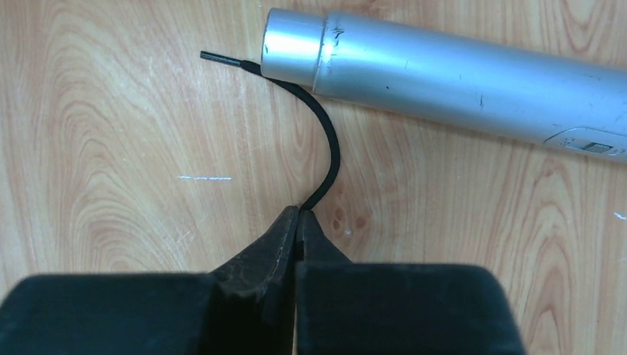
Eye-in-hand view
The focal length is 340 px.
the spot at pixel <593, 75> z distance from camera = 0.12 m
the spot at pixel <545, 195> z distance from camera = 0.16 m
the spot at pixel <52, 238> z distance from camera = 0.15 m
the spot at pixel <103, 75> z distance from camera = 0.14 m
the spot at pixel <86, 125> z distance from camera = 0.14 m
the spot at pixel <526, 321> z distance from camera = 0.17 m
